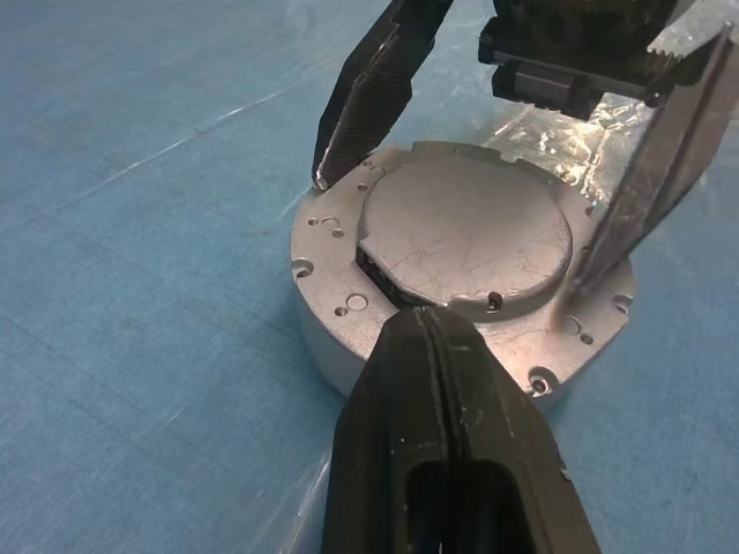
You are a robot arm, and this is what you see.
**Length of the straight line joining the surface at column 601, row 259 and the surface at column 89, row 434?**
~14.5 centimetres.

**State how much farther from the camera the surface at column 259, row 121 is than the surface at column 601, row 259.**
~12.8 centimetres.

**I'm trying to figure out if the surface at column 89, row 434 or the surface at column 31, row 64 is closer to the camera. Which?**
The surface at column 89, row 434.

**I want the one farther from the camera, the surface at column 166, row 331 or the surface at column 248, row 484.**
The surface at column 166, row 331.

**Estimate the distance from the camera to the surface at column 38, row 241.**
~17.2 centimetres.

